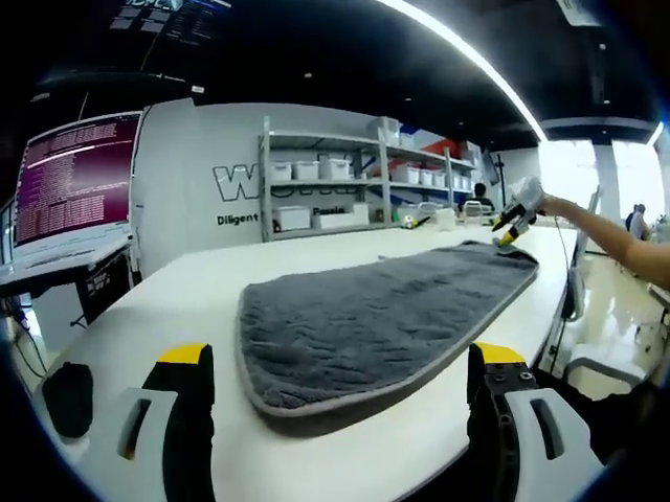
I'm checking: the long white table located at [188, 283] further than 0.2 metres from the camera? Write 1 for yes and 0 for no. 1
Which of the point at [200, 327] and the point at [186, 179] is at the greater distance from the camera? the point at [186, 179]
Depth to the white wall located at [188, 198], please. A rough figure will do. 2.2 metres
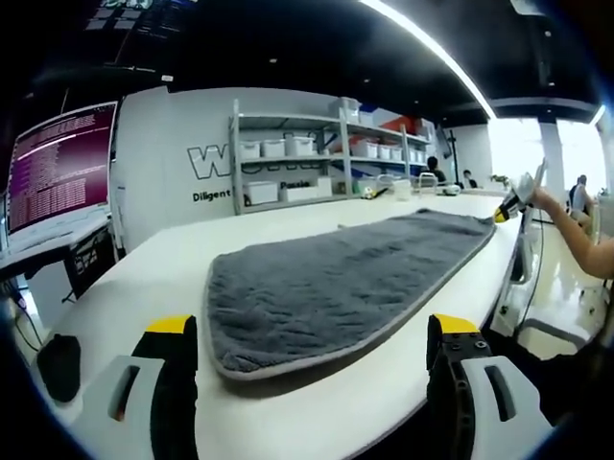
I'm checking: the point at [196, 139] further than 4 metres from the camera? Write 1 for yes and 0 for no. 0
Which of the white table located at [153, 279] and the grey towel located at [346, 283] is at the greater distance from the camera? the white table
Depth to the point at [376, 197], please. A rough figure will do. 1.4 metres
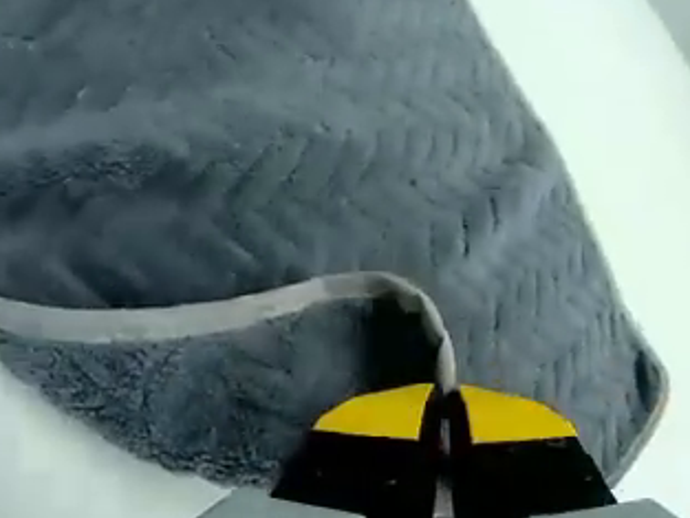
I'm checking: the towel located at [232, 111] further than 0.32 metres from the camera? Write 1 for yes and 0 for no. 0
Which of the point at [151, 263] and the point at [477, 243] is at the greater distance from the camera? the point at [477, 243]
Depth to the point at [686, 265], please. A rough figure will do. 0.3 metres
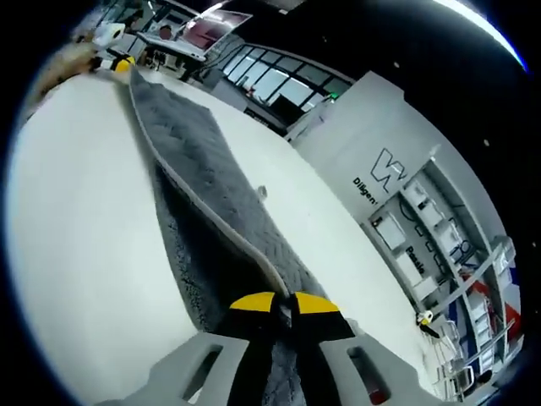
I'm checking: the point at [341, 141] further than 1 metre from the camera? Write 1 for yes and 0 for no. 1
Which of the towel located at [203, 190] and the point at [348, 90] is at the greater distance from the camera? the point at [348, 90]
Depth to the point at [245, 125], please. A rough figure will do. 0.6 metres
